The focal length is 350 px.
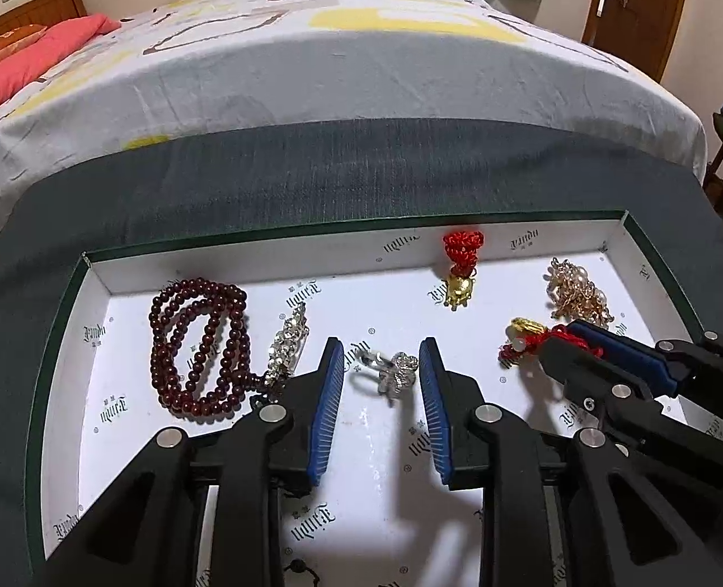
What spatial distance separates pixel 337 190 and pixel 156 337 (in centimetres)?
15.7

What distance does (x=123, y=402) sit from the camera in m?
0.133

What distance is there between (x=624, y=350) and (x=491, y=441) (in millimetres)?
77

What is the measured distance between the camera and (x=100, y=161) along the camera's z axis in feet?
0.943

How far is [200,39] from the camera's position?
32.2 cm

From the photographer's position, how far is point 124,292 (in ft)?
0.545

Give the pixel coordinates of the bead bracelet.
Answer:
(196, 344)

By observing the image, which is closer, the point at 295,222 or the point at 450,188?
the point at 295,222

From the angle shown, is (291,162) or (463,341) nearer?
(463,341)

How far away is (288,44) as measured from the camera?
0.269 m

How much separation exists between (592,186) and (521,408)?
9.20 inches

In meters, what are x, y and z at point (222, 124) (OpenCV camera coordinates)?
(-0.148, -0.173, 0.309)

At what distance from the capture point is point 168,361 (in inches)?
5.49

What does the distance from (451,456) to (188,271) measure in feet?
0.491

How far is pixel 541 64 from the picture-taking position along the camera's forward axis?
273 millimetres

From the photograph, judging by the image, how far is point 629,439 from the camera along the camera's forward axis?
0.224 feet

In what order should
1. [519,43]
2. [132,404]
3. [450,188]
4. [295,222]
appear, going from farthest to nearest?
[519,43] > [450,188] > [295,222] > [132,404]

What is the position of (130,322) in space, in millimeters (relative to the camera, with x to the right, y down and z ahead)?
(-126, 19, 158)

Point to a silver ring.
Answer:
(395, 371)
